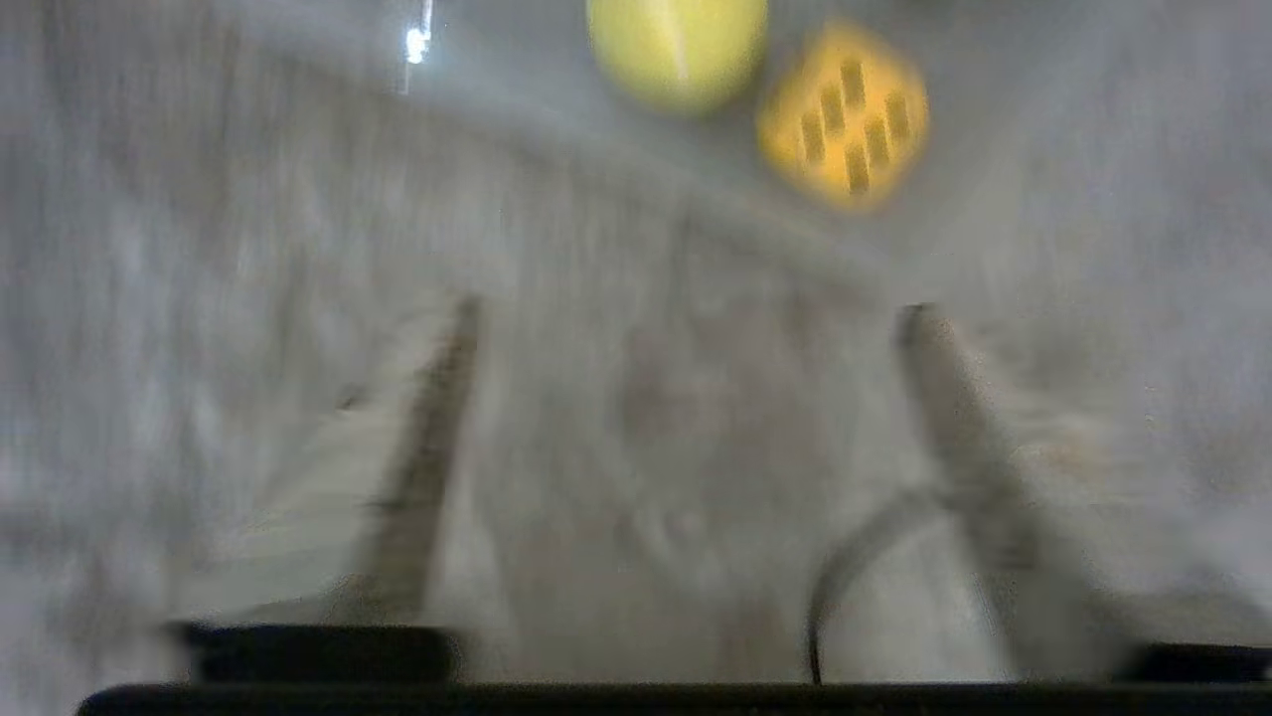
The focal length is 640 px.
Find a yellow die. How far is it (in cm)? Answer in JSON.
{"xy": [841, 127], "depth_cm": 24.7}
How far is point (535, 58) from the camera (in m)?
0.28
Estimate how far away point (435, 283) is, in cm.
33.0
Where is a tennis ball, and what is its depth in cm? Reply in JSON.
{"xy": [678, 48], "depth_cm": 23.2}
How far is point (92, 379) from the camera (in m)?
0.36
